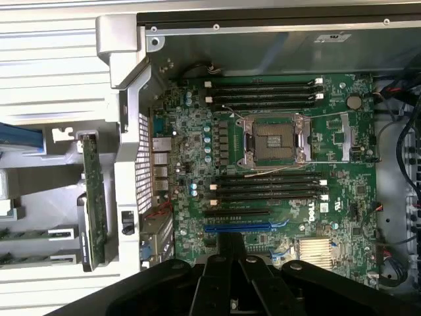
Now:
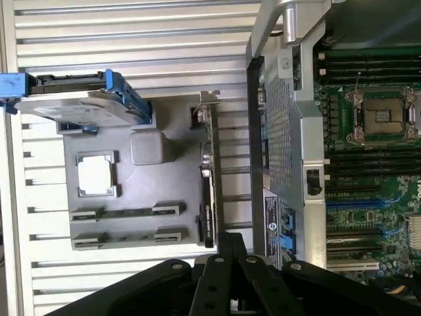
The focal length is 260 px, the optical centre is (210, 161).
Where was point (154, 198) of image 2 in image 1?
[56, 220]
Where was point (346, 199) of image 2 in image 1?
[238, 223]
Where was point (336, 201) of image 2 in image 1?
[228, 224]
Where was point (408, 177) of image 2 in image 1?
[299, 201]
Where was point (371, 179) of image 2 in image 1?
[264, 203]
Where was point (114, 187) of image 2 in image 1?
[15, 209]
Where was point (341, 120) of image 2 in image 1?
[232, 146]
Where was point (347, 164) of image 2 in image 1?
[238, 188]
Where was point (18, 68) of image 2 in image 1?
out of view
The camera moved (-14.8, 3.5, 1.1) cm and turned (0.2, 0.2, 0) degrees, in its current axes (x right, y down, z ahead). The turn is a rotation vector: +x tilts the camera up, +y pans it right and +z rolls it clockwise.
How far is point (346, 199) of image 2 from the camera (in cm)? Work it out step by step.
Match in image 1: (238, 223)
Lens distortion: small
With the camera's turn undone = (238, 223) rotated by (-0.2, -0.2, 0) degrees = (237, 224)
Shift in x = 237 - 346 = -109 px
Pixels from centre = 237 - 210 = 27 px
Depth = (focal length * move right - pixels from centre * move ahead) / shift = (260 * (-14.8) - 27 * 1.1) / (-109) = (-3848 - 29.7) / (-109) = -3877.7 / (-109) = 35.6 cm
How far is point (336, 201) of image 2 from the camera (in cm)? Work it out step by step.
Match in image 1: (228, 224)
Lens distortion: small
With the camera's turn undone = (228, 224) rotated by (-0.2, -0.2, 0) degrees = (227, 225)
Shift in x = 227 - 336 = -109 px
Pixels from centre = 227 - 210 = 17 px
Depth = (focal length * move right - pixels from centre * move ahead) / shift = (260 * (-14.8) - 17 * 1.1) / (-109) = (-3848 - 18.7) / (-109) = -3866.7 / (-109) = 35.5 cm
